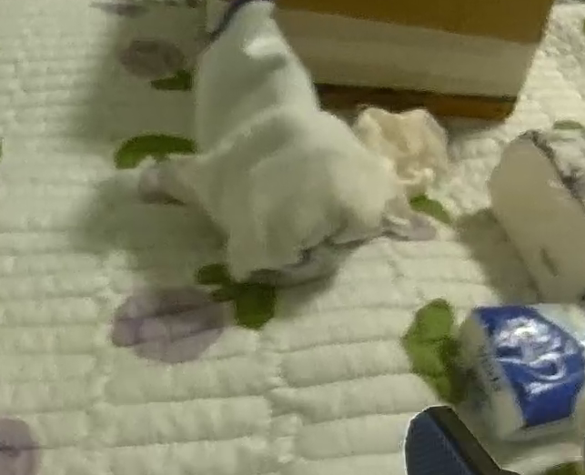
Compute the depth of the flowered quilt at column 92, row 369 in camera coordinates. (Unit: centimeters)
19.9 cm
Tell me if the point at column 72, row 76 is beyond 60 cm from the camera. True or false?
false
